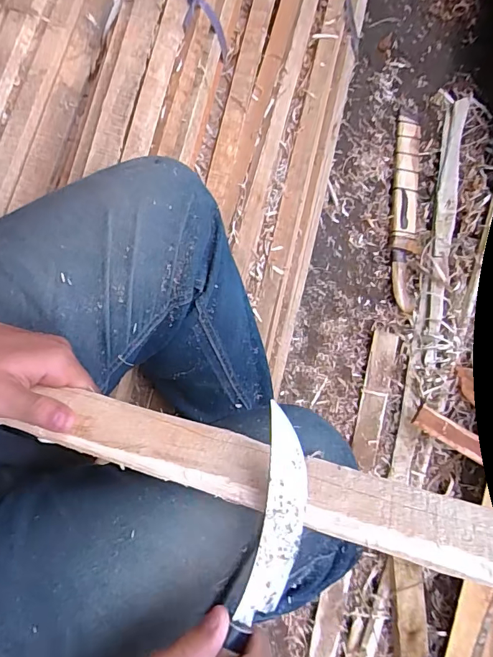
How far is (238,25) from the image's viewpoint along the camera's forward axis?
660 millimetres

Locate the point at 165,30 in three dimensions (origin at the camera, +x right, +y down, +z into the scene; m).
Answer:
(-0.098, -0.363, 0.526)

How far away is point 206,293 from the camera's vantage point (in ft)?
1.396

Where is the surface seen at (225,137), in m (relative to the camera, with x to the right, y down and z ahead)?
(-0.032, -0.284, 0.645)

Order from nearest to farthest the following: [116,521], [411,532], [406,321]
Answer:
[411,532]
[116,521]
[406,321]

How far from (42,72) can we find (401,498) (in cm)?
62.6

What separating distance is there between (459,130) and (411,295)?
435mm

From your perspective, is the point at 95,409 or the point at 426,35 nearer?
the point at 95,409

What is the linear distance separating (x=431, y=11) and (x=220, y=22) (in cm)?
74.7

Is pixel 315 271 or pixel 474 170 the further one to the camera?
pixel 474 170

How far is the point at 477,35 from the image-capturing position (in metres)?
1.072

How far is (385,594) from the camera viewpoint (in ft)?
2.744

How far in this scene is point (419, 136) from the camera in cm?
101.2

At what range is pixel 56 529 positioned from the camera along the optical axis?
0.288 m

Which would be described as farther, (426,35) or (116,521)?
(426,35)

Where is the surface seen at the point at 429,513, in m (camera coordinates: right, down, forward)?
(0.107, 0.108, 0.253)

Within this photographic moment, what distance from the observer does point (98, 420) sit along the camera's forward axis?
0.293m

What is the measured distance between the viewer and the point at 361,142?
974 mm

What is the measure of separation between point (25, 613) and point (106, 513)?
0.224ft

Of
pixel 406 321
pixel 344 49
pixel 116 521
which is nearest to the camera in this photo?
pixel 116 521

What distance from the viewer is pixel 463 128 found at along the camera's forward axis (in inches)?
40.97

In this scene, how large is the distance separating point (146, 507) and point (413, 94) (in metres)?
1.097

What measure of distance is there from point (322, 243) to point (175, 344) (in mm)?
555
